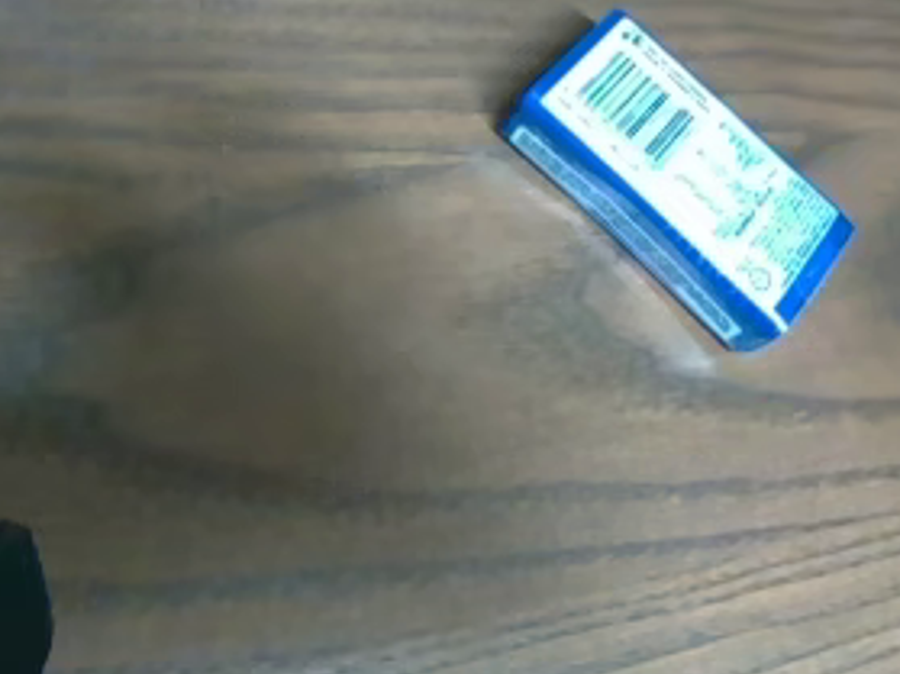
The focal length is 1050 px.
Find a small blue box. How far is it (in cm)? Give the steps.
Location: (691, 191)
Endpoints: (556, 65), (808, 301)
Span in the image = √((808 − 556)² + (301 − 65)²) = 345 px
Actual span ≈ 7.6 cm
Depth = focal length × actual span ÷ span in the image = 1050 × 7.6 ÷ 345 = 23.1 cm
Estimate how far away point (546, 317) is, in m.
0.231
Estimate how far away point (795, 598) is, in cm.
22.6
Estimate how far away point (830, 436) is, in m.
0.245
